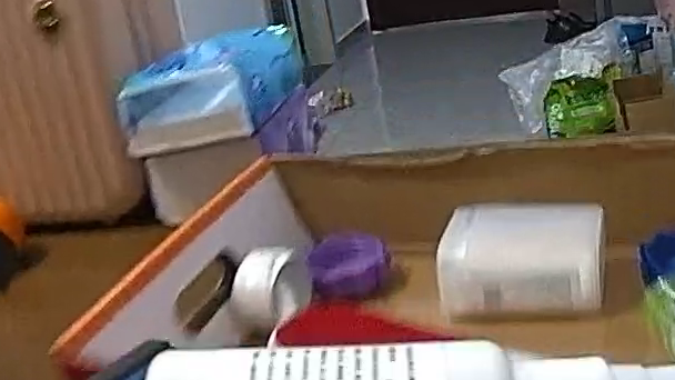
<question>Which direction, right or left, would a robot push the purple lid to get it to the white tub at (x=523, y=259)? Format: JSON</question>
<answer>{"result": "right"}</answer>
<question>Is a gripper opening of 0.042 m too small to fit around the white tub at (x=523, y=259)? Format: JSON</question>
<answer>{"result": true}</answer>
